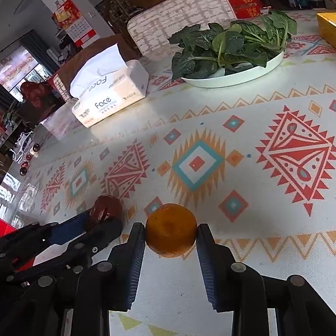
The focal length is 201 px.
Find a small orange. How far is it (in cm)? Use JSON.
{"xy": [171, 229], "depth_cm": 11.0}
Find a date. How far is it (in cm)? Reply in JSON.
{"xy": [106, 207], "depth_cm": 18.0}
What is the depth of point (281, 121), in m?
0.16
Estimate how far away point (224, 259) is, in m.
0.09
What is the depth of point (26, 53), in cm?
426.0
